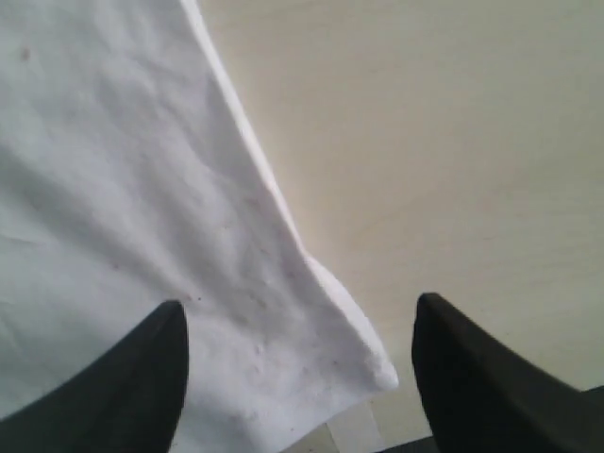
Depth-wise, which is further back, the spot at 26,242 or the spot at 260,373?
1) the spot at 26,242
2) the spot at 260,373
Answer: 2) the spot at 260,373
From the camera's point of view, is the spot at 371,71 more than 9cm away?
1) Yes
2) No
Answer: 1) Yes
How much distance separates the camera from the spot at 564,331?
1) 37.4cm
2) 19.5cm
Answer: 2) 19.5cm
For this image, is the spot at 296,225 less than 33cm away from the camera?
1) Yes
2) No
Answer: 1) Yes
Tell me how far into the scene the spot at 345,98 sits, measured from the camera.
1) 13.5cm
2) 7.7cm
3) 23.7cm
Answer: 1) 13.5cm
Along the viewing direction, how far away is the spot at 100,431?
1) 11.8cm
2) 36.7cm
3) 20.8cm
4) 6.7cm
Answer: 4) 6.7cm
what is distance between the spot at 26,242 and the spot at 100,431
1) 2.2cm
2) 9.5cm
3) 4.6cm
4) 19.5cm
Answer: 2) 9.5cm
